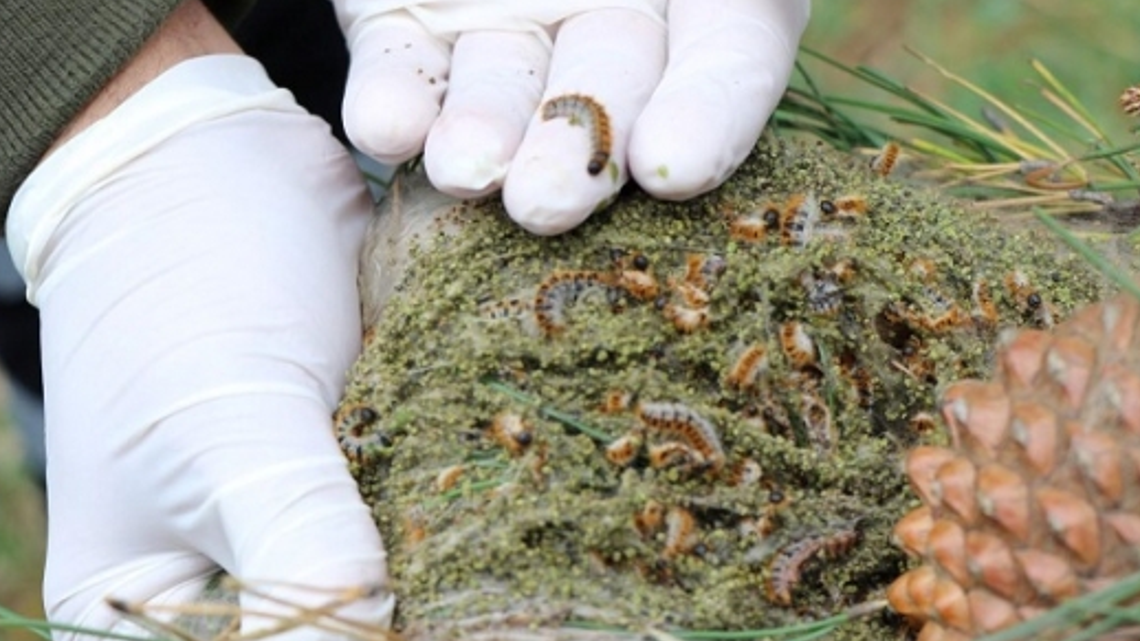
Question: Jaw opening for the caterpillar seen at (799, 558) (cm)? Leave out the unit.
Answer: 0.5

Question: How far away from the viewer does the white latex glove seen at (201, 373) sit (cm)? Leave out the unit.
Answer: 51.2

